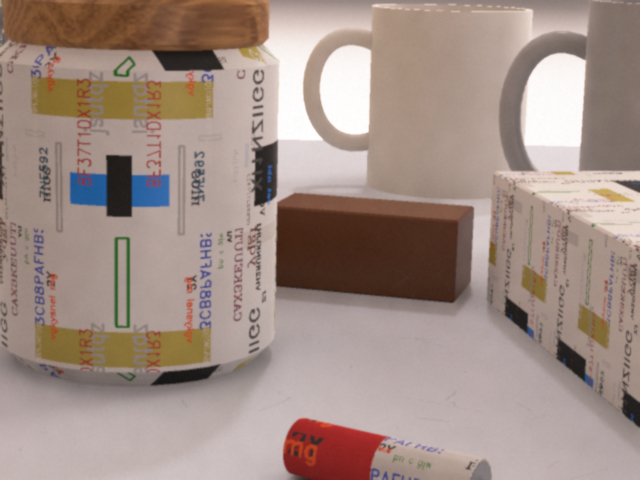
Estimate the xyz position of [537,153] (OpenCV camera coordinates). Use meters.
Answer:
(0.141, -0.056, 0.923)

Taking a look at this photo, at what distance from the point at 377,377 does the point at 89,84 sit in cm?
12.5

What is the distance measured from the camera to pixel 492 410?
40.7 cm

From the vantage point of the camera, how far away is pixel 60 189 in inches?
16.00

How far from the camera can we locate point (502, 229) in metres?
0.512

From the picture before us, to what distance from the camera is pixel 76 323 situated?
0.413m

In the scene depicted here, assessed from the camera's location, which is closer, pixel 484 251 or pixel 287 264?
pixel 287 264

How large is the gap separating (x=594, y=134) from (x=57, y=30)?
27.0 centimetres

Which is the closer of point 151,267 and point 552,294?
point 151,267

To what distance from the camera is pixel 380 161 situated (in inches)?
30.08

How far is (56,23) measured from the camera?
1.316 ft

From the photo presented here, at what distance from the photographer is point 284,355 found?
1.498 ft

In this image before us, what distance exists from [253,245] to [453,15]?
0.334 metres

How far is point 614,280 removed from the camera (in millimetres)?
410

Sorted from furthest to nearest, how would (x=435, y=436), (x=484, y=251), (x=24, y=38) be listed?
(x=484, y=251) → (x=24, y=38) → (x=435, y=436)

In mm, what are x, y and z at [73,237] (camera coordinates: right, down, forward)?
(-71, -1, 408)

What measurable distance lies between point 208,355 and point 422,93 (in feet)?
1.141
